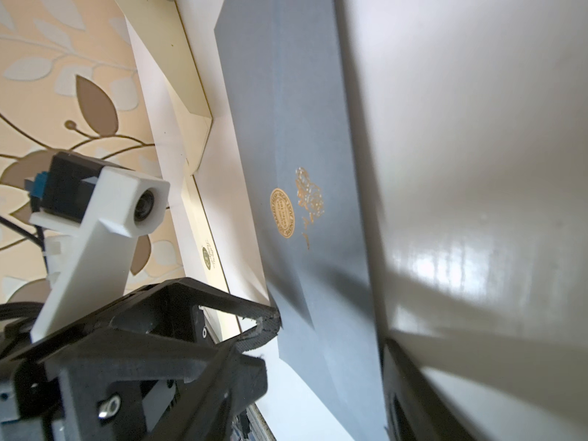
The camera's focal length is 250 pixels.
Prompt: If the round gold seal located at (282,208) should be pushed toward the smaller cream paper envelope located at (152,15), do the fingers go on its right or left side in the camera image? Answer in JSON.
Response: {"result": "right"}

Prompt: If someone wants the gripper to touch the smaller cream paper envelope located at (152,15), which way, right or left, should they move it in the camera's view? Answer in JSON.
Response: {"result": "left"}

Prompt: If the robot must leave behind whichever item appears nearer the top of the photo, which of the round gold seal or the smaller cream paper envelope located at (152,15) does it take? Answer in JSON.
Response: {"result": "the round gold seal"}

